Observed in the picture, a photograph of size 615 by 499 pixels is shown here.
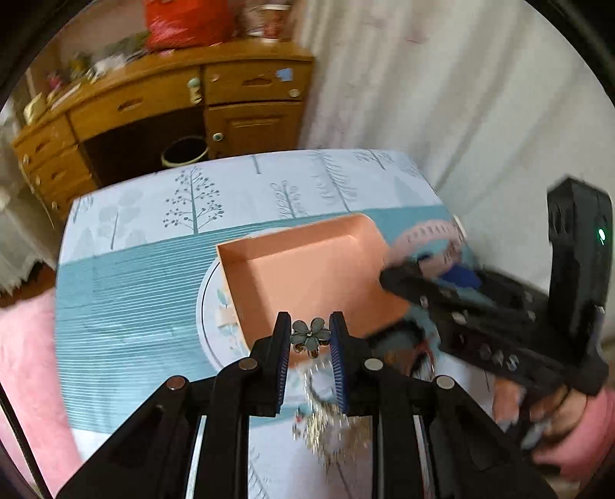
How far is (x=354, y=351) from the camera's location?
0.084 m

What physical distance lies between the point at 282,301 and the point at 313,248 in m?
0.078

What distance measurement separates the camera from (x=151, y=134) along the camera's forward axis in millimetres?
632

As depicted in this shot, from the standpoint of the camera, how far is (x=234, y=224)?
0.286 m

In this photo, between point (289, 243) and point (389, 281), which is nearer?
point (389, 281)

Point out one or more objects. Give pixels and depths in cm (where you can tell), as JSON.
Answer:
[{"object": "empty peach tray", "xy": [304, 269], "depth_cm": 27.4}, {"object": "watch", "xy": [427, 238]}, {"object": "curtain", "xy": [442, 96], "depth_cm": 30.6}, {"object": "small grey-green flower brooch", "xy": [309, 335], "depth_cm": 12.2}]

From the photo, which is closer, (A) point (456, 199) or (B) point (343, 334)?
(B) point (343, 334)

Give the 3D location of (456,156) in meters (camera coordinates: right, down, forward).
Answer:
(0.279, -0.193, 0.345)

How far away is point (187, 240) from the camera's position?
264mm

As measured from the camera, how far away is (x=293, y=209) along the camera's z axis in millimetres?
313

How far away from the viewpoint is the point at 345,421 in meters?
0.204

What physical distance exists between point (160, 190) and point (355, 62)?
518 millimetres

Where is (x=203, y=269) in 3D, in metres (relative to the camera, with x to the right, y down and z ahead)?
(-0.117, 0.011, 0.253)

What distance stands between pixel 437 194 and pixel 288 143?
635mm

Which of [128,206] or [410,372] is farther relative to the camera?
[128,206]

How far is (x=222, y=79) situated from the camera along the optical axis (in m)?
0.524

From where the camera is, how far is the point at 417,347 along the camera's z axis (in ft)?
0.810

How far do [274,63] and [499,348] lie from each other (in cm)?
80.1
